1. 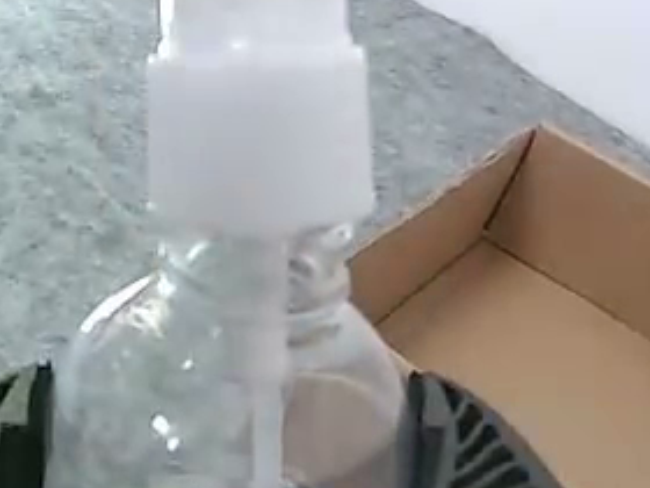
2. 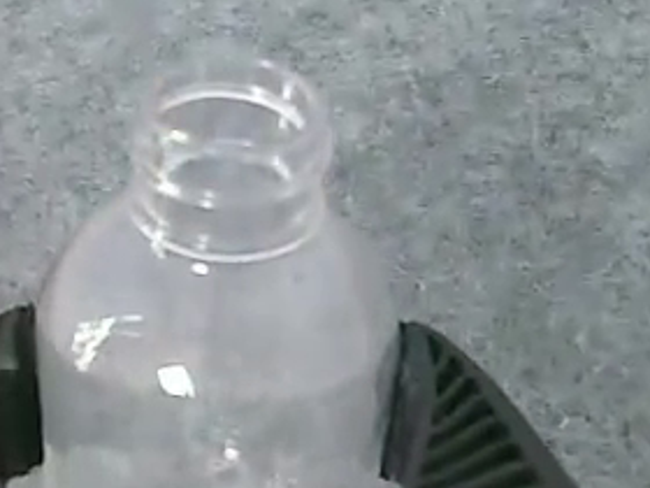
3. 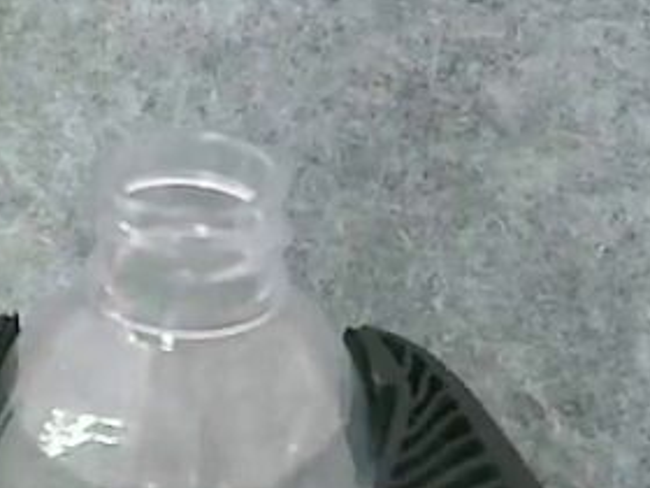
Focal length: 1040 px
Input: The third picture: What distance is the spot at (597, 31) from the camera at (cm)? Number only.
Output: 25.7
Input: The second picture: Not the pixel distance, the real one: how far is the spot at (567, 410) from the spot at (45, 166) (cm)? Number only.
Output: 15.1
